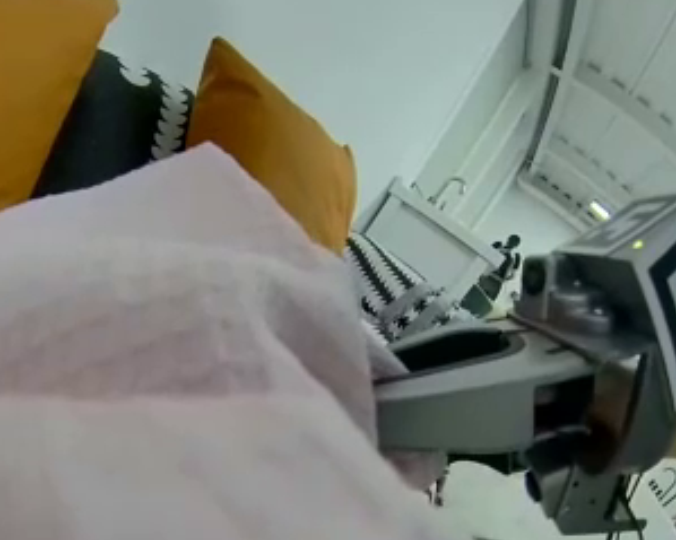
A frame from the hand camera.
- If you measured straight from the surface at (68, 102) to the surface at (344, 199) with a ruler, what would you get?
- 44.8 cm
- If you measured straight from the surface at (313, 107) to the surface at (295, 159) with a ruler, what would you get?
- 32.2 cm
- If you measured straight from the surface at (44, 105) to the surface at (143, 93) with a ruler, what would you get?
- 20.7 cm
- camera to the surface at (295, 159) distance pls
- 45.2 cm
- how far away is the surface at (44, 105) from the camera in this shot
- 17.4 cm
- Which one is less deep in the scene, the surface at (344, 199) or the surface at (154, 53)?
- the surface at (154, 53)
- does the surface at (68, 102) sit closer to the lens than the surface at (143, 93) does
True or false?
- true
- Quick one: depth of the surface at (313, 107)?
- 71.3 cm
